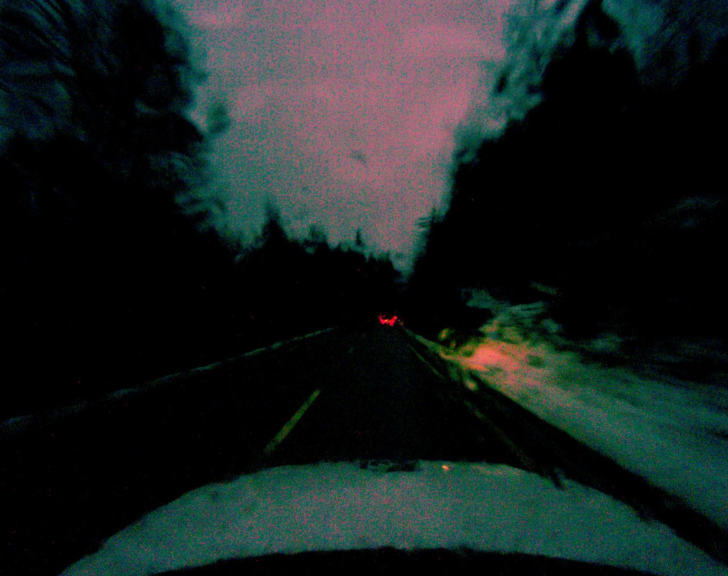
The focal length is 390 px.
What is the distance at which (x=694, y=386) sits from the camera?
16.4ft

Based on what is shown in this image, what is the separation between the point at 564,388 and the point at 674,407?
2.43 meters

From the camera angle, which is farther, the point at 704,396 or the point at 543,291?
the point at 543,291

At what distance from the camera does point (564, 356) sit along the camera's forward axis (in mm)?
8993

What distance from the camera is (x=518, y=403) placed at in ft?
20.3

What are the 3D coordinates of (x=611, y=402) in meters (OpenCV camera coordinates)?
(3.91, 1.78, 5.83)

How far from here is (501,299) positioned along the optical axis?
20865mm

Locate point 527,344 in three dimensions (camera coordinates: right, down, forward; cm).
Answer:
(510, 173, 1171)

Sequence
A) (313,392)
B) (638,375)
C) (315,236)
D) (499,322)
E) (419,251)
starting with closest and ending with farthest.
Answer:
(638,375), (313,392), (499,322), (419,251), (315,236)

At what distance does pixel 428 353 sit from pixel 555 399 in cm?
965

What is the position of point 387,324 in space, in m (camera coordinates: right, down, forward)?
(4.19, 6.30, 67.74)

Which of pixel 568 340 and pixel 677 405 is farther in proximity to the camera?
pixel 568 340

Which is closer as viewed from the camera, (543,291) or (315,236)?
(543,291)

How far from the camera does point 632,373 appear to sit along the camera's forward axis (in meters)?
6.40

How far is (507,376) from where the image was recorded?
857 cm

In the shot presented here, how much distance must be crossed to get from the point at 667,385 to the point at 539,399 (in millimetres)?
1903

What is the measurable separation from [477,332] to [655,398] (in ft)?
27.3

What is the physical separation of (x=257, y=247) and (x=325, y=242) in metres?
14.8

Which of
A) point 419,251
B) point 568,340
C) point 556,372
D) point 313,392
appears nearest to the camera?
point 313,392

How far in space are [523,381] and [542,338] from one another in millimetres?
3415

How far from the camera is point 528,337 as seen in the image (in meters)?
11.9

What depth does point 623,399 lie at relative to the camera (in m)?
5.65

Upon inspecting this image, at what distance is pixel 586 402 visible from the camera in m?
6.21
